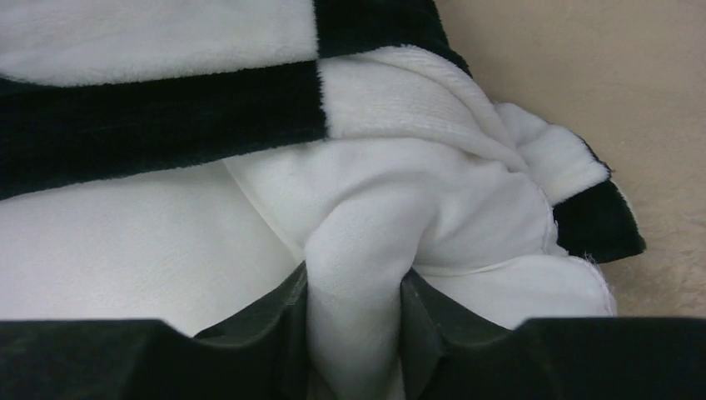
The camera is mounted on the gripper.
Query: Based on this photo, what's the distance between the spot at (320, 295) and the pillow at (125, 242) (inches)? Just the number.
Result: 3.8
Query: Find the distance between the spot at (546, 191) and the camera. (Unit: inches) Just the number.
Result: 7.0
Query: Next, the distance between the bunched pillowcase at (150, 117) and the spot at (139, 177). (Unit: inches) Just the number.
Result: 1.1
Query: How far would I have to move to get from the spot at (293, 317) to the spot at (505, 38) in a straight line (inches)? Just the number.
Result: 10.2
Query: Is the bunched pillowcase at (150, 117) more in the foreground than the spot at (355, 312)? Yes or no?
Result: no
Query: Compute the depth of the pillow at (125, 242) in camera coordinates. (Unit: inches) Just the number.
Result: 5.9
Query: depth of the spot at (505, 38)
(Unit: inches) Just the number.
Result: 10.3
